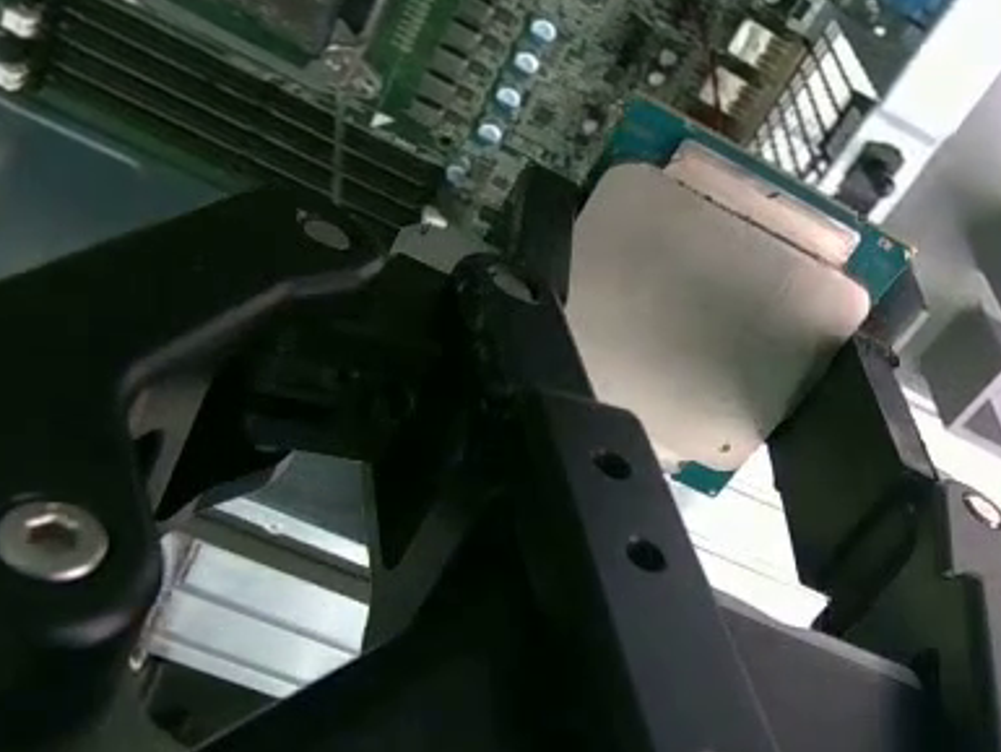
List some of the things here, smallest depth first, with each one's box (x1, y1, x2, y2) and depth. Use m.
black RAM slot: [44, 55, 419, 245]; 0.356 m
black RAM slot: [55, 36, 426, 221]; 0.363 m
black RAM slot: [57, 34, 437, 211]; 0.366 m

